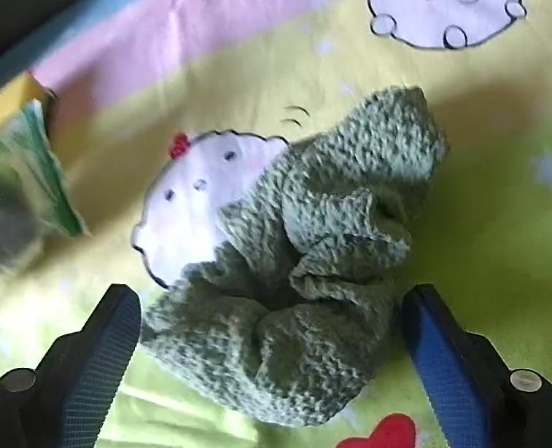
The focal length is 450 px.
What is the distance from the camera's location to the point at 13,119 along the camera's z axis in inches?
6.78

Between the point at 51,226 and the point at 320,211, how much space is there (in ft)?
0.42

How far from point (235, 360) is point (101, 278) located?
95 millimetres

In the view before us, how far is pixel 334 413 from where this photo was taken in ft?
0.35

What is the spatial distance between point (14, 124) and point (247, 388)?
15.0cm

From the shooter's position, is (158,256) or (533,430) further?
(158,256)

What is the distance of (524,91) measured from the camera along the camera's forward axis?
0.14m

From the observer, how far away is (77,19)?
34.2 cm

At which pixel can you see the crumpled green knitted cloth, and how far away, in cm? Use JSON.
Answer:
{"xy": [311, 250], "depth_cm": 11.5}

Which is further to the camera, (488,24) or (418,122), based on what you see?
(488,24)

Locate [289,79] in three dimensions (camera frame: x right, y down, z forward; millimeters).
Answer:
(6, -62, 188)

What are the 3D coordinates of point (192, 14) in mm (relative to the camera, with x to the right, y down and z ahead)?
(-51, -127, 250)

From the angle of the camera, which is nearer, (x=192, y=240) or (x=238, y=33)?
(x=192, y=240)

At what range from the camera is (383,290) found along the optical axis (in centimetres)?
10.9

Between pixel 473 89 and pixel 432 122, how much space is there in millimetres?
51

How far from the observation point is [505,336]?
110 mm

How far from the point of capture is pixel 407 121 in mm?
112

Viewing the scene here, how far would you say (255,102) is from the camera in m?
0.19
